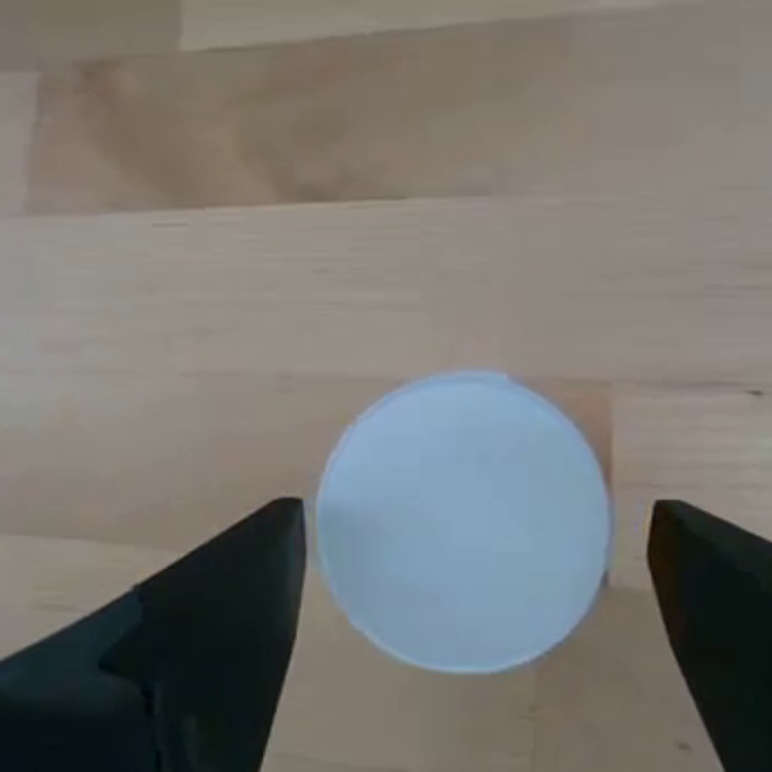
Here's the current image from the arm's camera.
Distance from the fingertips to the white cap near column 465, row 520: 4 mm.
